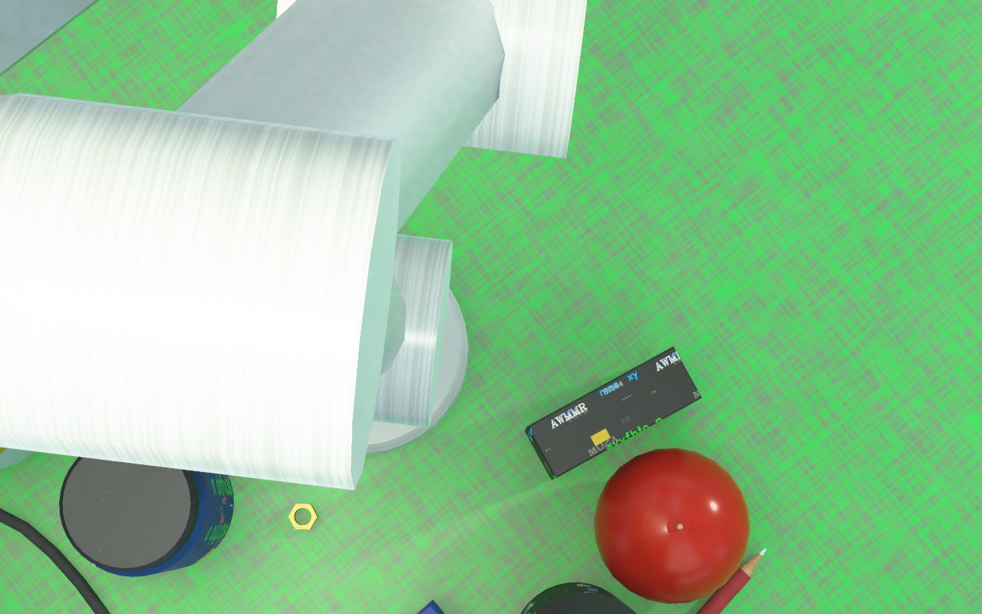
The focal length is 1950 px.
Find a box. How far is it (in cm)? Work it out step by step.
Location: (612, 413)
Edge pixels: (537, 454), (687, 372)
Size in pixels = √((687 - 537)² + (454 - 372)²) = 171 px
Physical size ≈ 8.2 cm
Distance = focal length × physical size / size in pixels = 1950 × 8.2 / 171 = 93.5 cm
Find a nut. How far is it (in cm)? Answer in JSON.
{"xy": [294, 519], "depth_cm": 99.0}
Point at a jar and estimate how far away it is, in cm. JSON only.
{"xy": [143, 515], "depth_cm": 88.0}
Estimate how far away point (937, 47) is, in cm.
102.1
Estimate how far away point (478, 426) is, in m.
1.00
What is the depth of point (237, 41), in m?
1.02
